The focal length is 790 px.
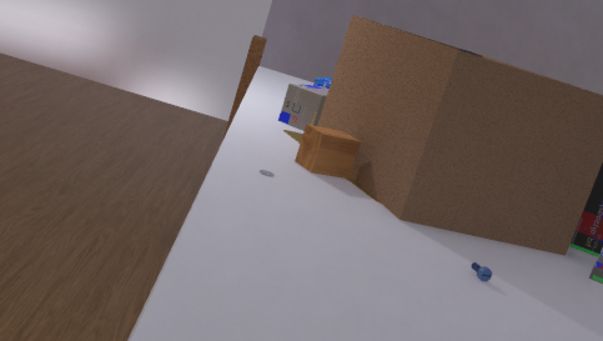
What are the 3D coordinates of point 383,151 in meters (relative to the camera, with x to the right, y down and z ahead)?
(0.112, -0.025, 1.063)

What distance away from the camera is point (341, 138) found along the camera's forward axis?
1092 millimetres

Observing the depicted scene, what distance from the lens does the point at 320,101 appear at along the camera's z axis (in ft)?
4.547

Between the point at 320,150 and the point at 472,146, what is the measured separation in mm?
215

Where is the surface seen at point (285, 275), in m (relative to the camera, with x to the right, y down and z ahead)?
(-0.014, 0.090, 0.672)

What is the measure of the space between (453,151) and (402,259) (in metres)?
0.207

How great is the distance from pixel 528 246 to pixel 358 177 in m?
0.251

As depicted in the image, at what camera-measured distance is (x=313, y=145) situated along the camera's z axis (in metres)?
1.091

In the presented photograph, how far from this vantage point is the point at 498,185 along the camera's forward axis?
1006 mm

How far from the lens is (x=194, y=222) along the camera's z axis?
0.733 metres

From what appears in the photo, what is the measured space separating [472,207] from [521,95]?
15.5 cm

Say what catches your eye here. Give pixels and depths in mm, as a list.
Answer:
- block [327,151]: 1089 mm

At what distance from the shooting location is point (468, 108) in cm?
96.0

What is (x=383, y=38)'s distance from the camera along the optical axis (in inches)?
45.05

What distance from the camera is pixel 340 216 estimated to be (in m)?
0.913
